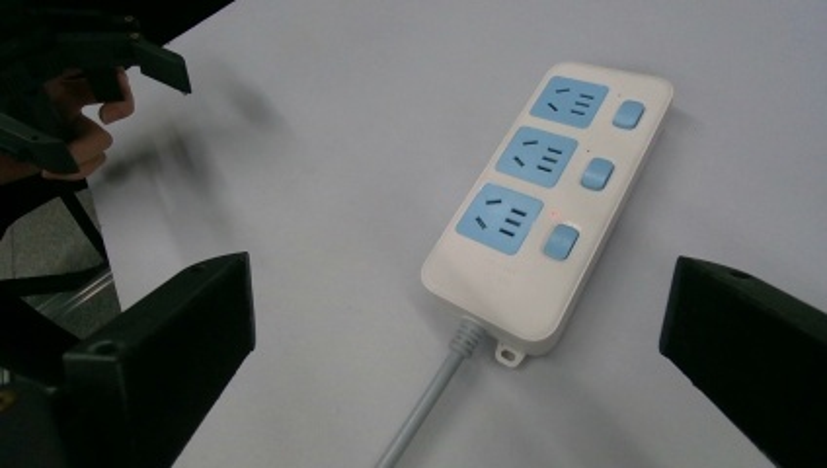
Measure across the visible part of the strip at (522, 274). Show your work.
Physical span ≈ 7.1 cm
Edges: (441, 235), (576, 300)
Span in pixels = √((576 - 441)² + (300 - 235)²) = 150 px
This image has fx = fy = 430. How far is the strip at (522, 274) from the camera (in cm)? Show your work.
Distance from the camera = focal length · physical span / span in pixels = 430 · 7.1 / 150 = 20.4 cm
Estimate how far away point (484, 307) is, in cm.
19.3
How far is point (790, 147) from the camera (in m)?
0.22
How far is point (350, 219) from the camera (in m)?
0.28
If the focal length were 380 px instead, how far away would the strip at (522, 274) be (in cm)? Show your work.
Distance from the camera = focal length · physical span / span in pixels = 380 · 7.1 / 150 = 18.0 cm
